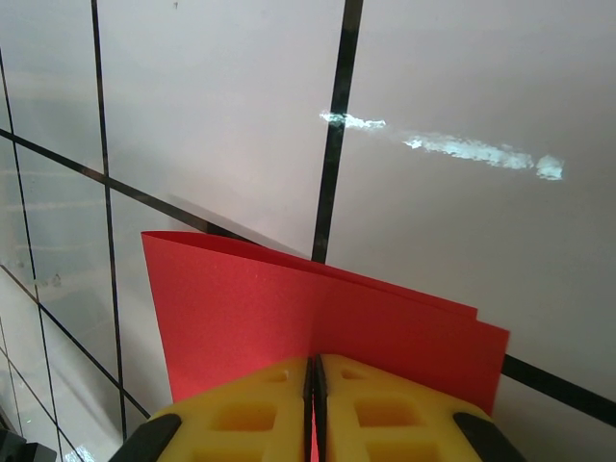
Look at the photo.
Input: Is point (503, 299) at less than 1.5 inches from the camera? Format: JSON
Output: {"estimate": false}
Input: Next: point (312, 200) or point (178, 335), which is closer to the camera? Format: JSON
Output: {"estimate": "point (312, 200)"}
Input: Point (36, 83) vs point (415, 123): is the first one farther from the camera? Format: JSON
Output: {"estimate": true}
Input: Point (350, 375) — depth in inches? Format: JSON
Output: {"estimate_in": 3.1}
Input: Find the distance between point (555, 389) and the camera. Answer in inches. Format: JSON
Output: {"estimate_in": 2.4}
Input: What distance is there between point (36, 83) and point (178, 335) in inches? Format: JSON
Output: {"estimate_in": 5.2}
